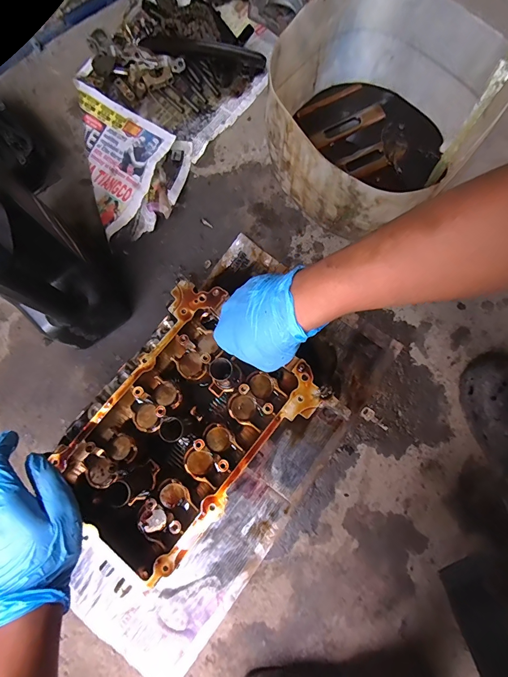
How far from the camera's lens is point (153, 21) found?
0.660 m

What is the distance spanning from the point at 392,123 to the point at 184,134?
361mm

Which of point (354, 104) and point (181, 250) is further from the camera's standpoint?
point (354, 104)

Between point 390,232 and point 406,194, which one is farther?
point 406,194

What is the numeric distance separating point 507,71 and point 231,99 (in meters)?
0.427

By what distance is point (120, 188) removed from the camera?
22.83 inches

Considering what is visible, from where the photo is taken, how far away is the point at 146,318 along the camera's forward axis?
570 millimetres

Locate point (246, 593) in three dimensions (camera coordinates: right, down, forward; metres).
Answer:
(-0.010, 0.346, 0.476)

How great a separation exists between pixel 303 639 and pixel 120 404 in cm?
39.1

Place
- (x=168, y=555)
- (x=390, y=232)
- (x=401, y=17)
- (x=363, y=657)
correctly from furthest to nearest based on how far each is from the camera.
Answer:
1. (x=401, y=17)
2. (x=363, y=657)
3. (x=168, y=555)
4. (x=390, y=232)

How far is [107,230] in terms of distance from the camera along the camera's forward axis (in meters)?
0.561

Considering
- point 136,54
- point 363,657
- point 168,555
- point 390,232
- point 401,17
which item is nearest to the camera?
point 390,232

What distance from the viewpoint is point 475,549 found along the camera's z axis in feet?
1.558

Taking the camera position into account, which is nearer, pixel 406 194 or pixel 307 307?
pixel 307 307

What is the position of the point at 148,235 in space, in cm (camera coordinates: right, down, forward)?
(-17.7, -17.3, 59.1)

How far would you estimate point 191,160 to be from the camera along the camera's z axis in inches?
24.47

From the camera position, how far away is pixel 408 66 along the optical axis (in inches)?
22.51

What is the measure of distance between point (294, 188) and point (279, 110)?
0.113 meters

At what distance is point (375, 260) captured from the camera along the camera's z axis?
0.241 m

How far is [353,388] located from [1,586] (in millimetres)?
447

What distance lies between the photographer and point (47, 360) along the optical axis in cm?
55.3

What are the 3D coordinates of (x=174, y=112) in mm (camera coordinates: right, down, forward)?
(-146, -414, 642)

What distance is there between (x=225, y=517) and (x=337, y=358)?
0.932 feet
